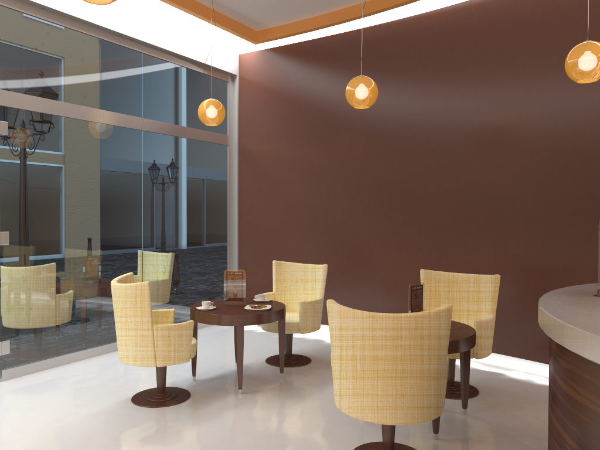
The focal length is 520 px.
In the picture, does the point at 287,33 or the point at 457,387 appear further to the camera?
the point at 287,33

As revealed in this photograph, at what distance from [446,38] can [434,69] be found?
0.34m

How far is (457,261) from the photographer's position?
5632 mm

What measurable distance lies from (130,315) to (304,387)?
1.65 m

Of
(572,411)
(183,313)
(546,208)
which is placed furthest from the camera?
(183,313)

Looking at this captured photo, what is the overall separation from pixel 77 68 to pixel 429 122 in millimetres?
3792

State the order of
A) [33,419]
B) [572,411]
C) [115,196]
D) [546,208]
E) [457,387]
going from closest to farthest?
[572,411] → [33,419] → [457,387] → [546,208] → [115,196]

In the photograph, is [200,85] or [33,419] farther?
[200,85]

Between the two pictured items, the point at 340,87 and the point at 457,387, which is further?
the point at 340,87

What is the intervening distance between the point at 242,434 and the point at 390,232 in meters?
3.24

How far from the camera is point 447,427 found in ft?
12.2

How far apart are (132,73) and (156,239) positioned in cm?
194

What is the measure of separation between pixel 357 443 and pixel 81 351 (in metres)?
3.29

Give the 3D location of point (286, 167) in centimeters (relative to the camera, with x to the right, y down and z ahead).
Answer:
(-19, -77, 700)

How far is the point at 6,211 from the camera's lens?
15.5 ft

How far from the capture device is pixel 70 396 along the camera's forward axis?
14.2 feet

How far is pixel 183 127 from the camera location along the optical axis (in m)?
6.60

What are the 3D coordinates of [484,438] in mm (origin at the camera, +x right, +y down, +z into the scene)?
(1261, 1457, 3545)

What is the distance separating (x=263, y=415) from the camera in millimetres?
3950

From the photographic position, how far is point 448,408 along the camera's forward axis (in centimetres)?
409

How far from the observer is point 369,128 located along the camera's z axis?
6.30 meters

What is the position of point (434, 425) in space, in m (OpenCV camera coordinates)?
(0.91, 1.35, 3.51)

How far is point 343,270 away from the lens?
21.4 feet
